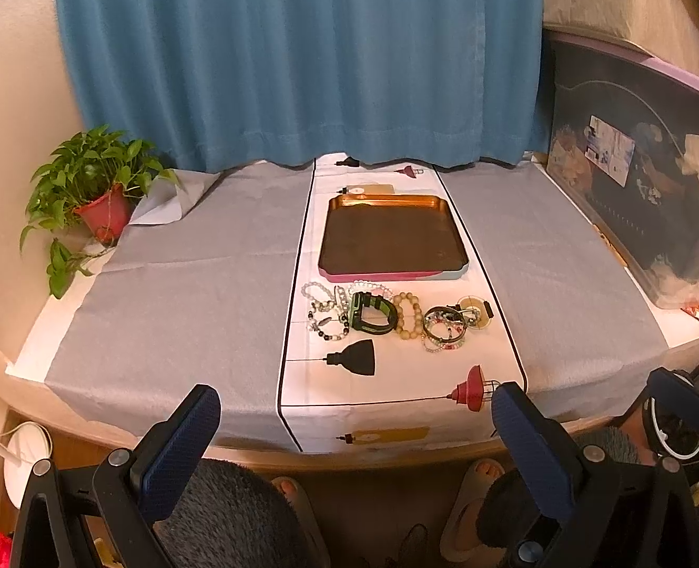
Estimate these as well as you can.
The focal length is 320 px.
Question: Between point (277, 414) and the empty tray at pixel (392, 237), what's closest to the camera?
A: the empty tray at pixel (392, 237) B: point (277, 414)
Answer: B

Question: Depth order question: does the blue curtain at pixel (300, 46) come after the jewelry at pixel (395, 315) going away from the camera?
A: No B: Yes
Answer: B

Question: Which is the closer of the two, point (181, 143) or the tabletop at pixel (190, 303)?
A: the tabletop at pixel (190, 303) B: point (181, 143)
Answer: A

